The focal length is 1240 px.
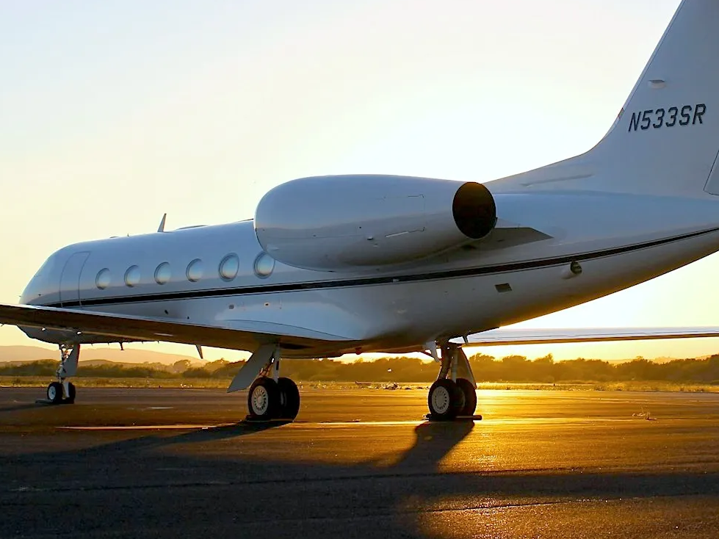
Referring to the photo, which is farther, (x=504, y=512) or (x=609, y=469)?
(x=609, y=469)

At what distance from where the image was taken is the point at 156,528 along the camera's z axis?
6.82 m

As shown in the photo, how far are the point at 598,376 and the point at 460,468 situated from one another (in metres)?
55.0

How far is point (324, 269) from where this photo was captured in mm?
17301

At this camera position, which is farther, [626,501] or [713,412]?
[713,412]

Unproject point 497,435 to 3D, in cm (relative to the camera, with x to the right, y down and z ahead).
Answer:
(161, 193, 1449)

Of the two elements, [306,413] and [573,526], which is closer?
[573,526]

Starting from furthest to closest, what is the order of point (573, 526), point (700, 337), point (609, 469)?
point (700, 337) > point (609, 469) > point (573, 526)

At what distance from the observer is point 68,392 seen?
25080mm

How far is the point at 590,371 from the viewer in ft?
221

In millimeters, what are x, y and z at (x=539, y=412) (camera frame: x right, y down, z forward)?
(3019, 2397, 20808)

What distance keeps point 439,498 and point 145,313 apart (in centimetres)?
1480

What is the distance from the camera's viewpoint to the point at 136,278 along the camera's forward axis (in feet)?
73.7

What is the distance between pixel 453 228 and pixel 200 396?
1628 cm

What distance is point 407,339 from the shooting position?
17590mm

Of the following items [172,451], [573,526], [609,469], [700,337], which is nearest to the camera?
[573,526]

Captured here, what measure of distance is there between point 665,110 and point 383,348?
585cm

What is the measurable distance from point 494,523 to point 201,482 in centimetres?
302

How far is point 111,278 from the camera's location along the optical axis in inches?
911

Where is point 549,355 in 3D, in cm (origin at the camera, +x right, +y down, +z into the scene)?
(1041, 473, 6770)

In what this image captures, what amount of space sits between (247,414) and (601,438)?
7.21 m

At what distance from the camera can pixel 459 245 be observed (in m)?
15.4

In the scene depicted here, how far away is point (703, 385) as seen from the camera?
56.7 meters
